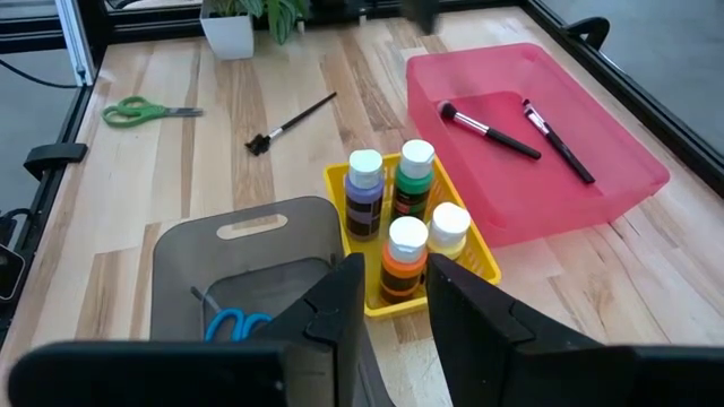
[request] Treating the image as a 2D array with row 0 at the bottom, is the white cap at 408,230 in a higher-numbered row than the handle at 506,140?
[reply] no
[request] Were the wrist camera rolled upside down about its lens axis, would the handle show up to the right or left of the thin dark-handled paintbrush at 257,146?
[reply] left
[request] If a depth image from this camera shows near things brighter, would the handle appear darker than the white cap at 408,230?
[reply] yes
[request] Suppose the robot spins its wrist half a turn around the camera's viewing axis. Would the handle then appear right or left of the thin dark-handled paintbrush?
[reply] left
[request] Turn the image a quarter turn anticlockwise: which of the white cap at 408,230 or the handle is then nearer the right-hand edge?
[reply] the white cap
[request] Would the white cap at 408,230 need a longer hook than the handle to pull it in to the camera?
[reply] no
